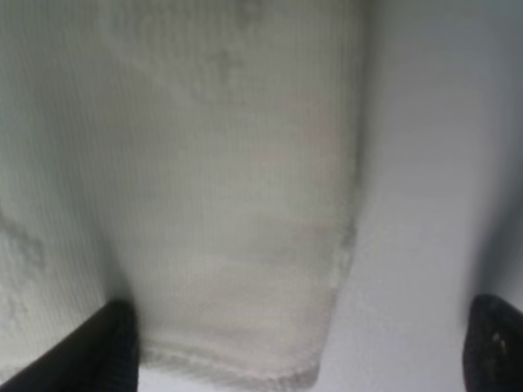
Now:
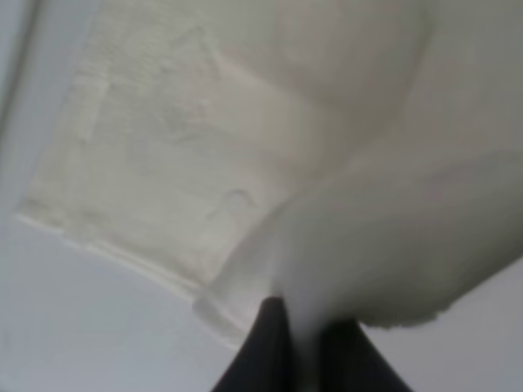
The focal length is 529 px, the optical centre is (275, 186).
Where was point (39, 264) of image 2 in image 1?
out of view
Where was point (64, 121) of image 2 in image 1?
out of view
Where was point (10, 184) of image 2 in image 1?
out of view
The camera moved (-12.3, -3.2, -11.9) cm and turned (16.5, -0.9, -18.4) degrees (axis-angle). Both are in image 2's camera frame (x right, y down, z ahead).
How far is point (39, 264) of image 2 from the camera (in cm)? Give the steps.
In image 1: out of view, so can't triangulate
Depth ≈ 23.5 cm
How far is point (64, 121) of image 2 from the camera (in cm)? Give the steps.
In image 1: out of view, so can't triangulate
Depth ≈ 23.0 cm
